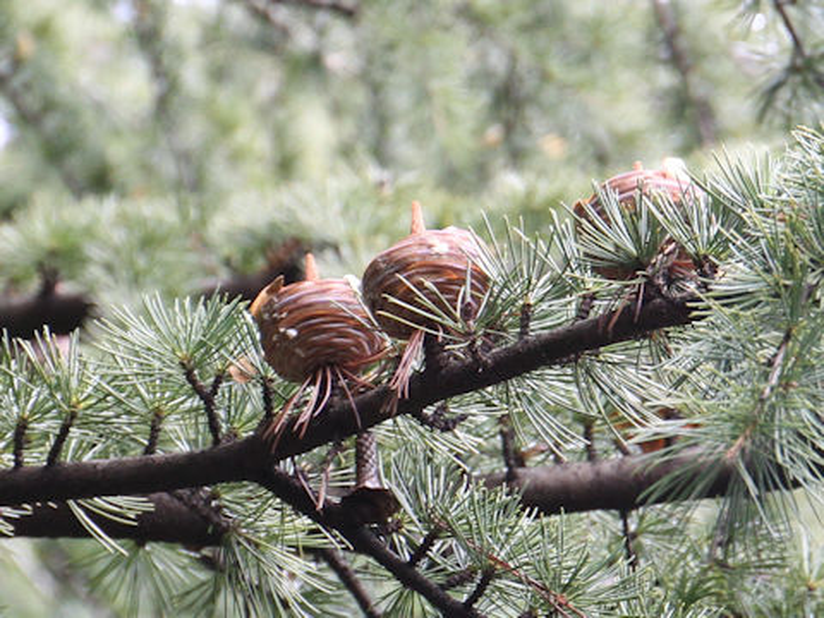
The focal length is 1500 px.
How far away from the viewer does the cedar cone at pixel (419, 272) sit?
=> 0.609 metres.
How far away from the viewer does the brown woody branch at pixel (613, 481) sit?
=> 0.788 metres.
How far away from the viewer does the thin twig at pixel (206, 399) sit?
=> 0.658 metres.
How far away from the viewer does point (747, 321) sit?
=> 0.561 metres.
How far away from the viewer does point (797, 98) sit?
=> 1.038 metres.
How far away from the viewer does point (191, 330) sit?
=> 0.661 metres.
